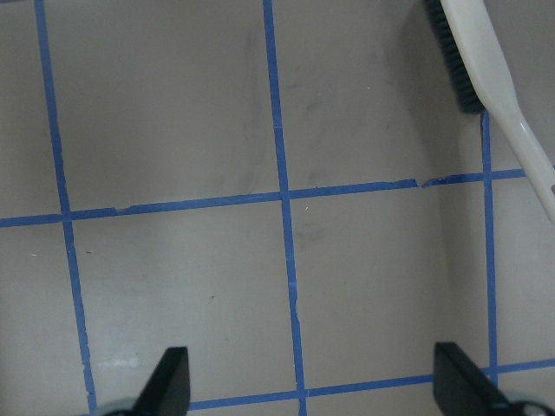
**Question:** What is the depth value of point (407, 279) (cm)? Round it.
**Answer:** Approximately 48 centimeters.

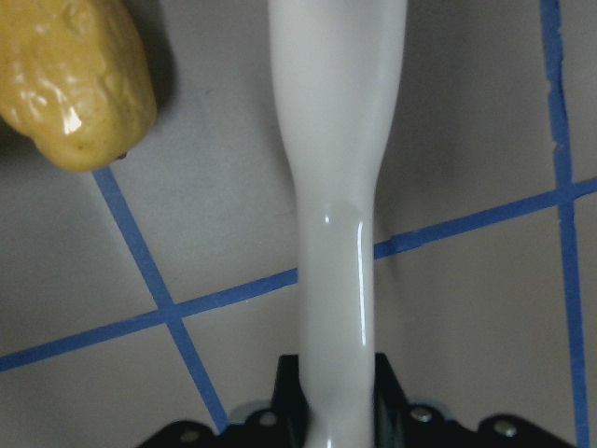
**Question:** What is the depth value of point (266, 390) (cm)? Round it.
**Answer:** Approximately 28 centimeters.

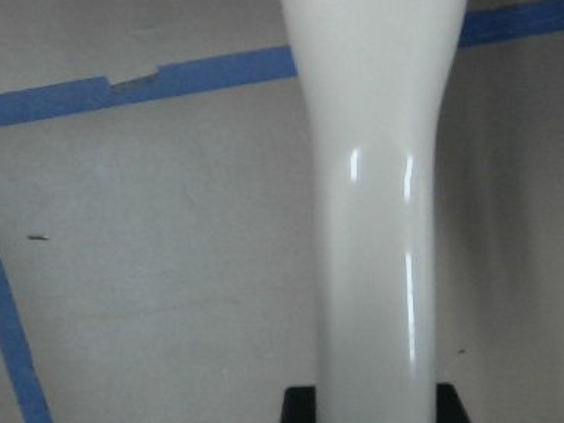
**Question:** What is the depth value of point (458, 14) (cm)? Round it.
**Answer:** Approximately 12 centimeters.

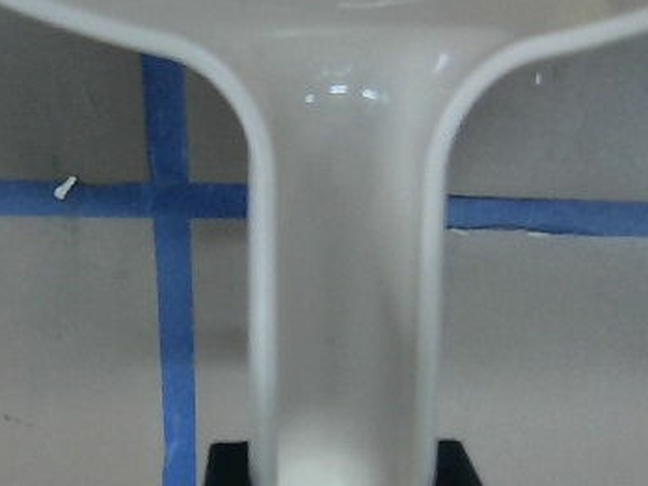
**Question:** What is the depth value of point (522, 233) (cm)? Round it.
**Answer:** Approximately 24 centimeters.

